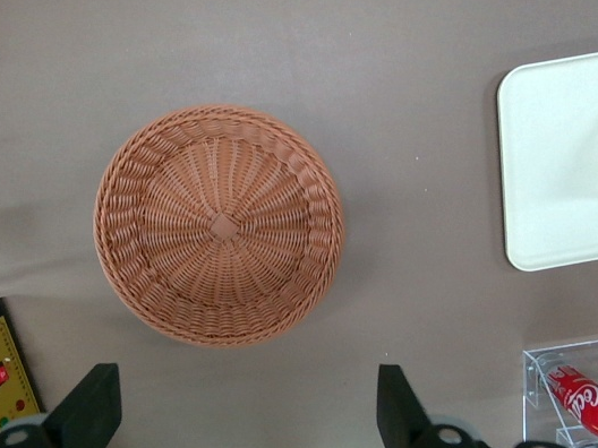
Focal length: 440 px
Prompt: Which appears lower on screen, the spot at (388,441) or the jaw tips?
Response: The spot at (388,441) is lower in the 2D image.

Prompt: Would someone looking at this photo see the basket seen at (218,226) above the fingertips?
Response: Yes.

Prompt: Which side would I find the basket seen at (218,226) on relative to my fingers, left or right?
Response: The answer is left.

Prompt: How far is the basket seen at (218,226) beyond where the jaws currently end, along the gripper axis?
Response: Something like 40.1 centimeters.

